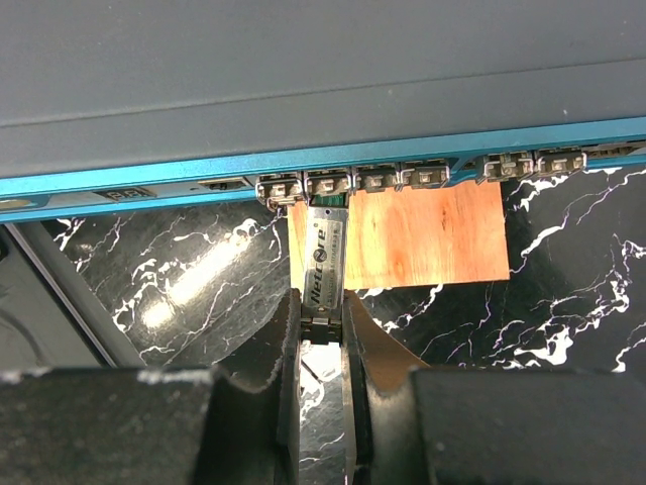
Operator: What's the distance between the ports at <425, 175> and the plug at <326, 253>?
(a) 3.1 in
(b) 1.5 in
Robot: b
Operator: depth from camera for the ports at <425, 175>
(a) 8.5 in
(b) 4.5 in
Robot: b
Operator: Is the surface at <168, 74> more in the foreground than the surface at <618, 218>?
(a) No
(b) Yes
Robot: b
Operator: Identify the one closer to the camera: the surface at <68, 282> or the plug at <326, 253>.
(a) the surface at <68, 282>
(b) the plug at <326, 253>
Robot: b
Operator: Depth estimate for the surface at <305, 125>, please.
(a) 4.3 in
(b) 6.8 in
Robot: a
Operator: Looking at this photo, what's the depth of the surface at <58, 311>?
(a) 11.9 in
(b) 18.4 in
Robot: b
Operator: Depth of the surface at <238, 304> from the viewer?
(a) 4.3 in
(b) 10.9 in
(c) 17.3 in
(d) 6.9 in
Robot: c
